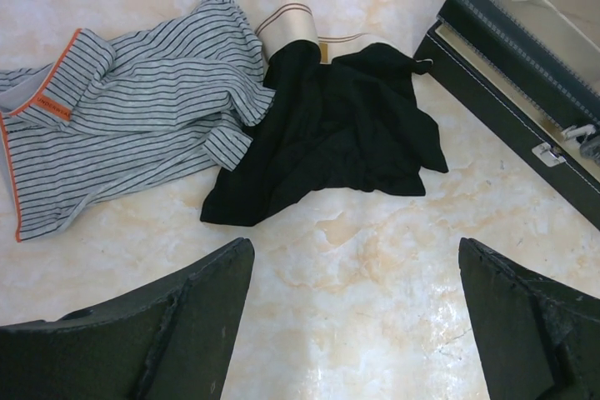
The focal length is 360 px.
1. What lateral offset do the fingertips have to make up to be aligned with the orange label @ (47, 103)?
left by 25.3 cm
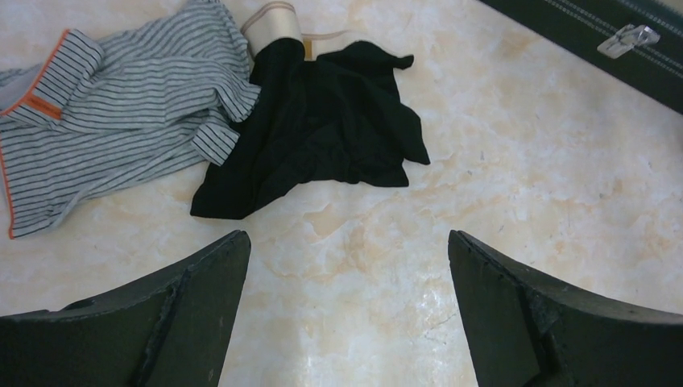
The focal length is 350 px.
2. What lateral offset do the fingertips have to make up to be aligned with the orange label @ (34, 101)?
left by 26.2 cm
